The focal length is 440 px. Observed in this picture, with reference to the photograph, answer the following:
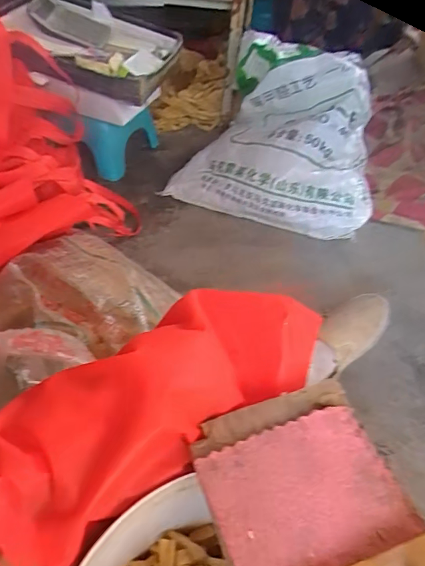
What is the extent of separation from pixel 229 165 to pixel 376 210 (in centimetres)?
41.3

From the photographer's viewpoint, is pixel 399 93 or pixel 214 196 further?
pixel 399 93

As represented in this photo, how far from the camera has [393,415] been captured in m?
0.758

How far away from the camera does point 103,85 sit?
3.100ft

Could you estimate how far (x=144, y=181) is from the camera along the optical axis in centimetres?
115.5

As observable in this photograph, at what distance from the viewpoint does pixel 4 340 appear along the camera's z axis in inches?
19.35

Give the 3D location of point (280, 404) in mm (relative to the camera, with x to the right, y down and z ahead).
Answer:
(65, 114, 414)

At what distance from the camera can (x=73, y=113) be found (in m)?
1.051

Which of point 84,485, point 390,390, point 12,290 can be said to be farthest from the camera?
point 390,390

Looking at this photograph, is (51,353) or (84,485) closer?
(84,485)

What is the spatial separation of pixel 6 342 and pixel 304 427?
333 millimetres

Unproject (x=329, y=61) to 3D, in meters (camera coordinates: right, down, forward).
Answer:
(0.276, -0.522, 1.036)

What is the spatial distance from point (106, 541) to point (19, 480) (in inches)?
3.21

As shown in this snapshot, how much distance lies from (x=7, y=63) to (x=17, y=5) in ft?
0.777

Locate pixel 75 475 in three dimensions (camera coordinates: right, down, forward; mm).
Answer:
(-105, 148, 338)

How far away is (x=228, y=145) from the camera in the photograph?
3.742ft

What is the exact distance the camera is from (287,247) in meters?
1.061

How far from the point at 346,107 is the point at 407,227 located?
1.126 ft

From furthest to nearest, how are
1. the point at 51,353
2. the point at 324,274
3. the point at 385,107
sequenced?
the point at 385,107
the point at 324,274
the point at 51,353

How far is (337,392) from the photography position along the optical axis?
0.419 m

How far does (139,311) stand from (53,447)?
12.50 inches

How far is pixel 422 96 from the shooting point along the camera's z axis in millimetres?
1635
